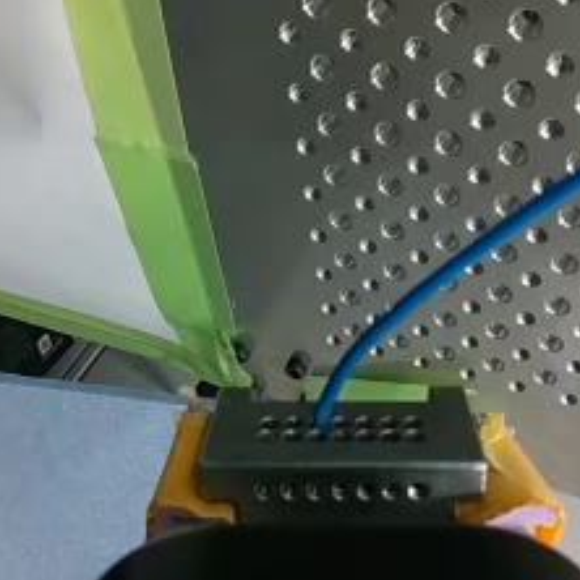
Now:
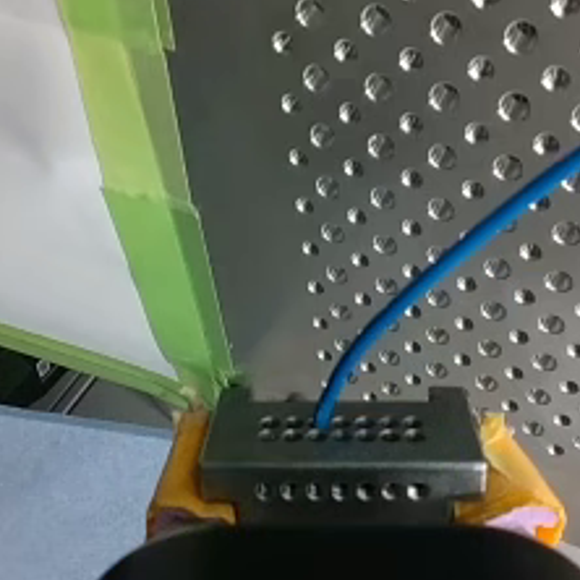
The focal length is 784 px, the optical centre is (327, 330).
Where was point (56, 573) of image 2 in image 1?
[61, 544]
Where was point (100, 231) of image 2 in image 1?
[95, 185]
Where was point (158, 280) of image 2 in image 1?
[155, 236]
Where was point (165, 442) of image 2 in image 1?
[168, 406]
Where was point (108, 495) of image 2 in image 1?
[111, 462]
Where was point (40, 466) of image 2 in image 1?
[42, 434]
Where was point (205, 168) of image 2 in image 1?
[201, 111]
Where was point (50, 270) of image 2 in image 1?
[46, 230]
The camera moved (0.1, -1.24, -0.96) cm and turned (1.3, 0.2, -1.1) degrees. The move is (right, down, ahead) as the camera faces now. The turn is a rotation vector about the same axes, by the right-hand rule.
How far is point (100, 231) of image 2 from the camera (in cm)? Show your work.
Same point in image 1: (95, 185)
Lens distortion: small
Without the rotation = (95, 185) rotated by (-1.3, -0.2, 1.1) degrees = (96, 199)
Parallax in y = 199 - 231 = -32 px
Pixels from centre = 199 - 330 = -131 px
Depth = (focal length * move down - pixels from centre * move ahead) / parallax = (784 * (-1.24) - (-131) * (-0.96)) / (-32) = (-972.16 - 125.76) / (-32) = -1097.92 / (-32) = 34.3 cm
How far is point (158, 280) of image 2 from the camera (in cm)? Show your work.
Same point in image 1: (155, 236)
Lens distortion: small
Without the rotation = (155, 236) rotated by (-1.3, -0.2, 1.1) degrees = (154, 251)
Parallax in y = 251 - 280 = -29 px
Pixels from centre = 251 - 330 = -79 px
Depth = (focal length * move down - pixels from centre * move ahead) / parallax = (784 * (-1.24) - (-79) * (-0.96)) / (-29) = (-972.16 - 75.84) / (-29) = -1048 / (-29) = 36.1 cm
